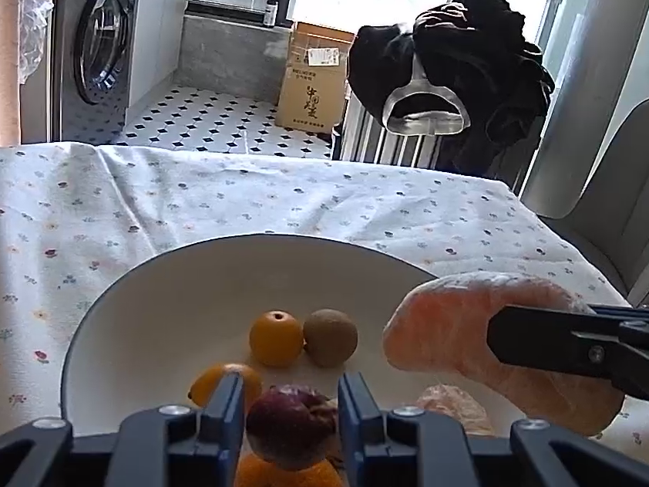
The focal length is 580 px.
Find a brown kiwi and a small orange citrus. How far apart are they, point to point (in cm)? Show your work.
Brown kiwi: pixel (331, 339), depth ≈ 26.8 cm
Small orange citrus: pixel (277, 339), depth ≈ 26.1 cm
Gap in the image plane ≈ 2.6 cm
Depth gap = 26.8 − 26.1 = 0.7 cm
Distance = √(gap in the image plane² + depth gap²) = √(2.6² + 0.7²) = 2.7 cm
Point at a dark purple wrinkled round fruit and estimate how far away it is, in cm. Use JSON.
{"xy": [291, 424], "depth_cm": 12.9}
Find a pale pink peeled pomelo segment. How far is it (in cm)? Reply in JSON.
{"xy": [456, 328], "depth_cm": 18.2}
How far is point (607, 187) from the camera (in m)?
1.11
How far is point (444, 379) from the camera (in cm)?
27.1
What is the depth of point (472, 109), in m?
1.11
